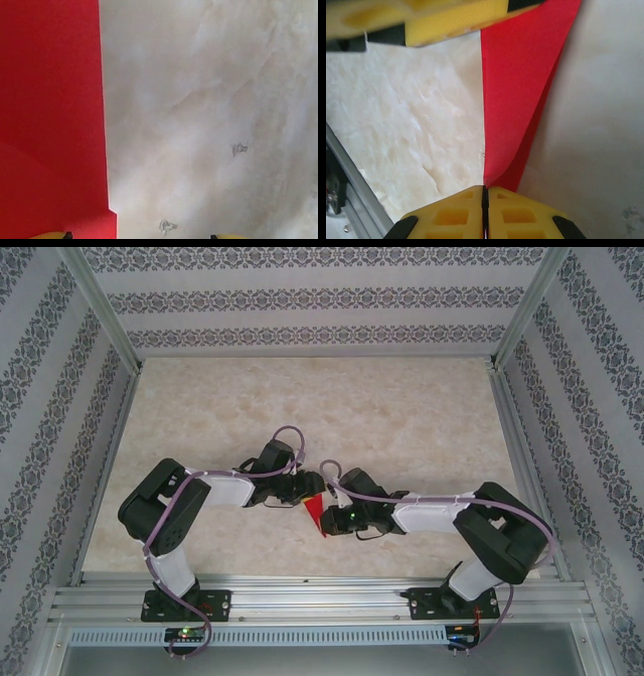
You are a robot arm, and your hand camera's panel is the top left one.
(1) Estimate depth: point column 122, row 58.
Solution: Approximately 10.0 centimeters.
(2) Depth to point column 3, row 47, please.
Solution: Approximately 6.9 centimeters.
(3) From the camera, how far is point column 66, row 51?
Solution: Approximately 8.0 centimeters.
(4) How far is point column 3, row 125 from point column 67, row 109?
Solution: Approximately 1.6 centimeters.
(5) Which one is more in the foreground, point column 173, row 91 or point column 3, row 125?
Solution: Point column 3, row 125.
(6) Let me know the depth of point column 67, row 109.
Solution: Approximately 8.4 centimeters.
(7) Looking at this photo, what's the depth of point column 65, row 68?
Solution: Approximately 8.1 centimeters.
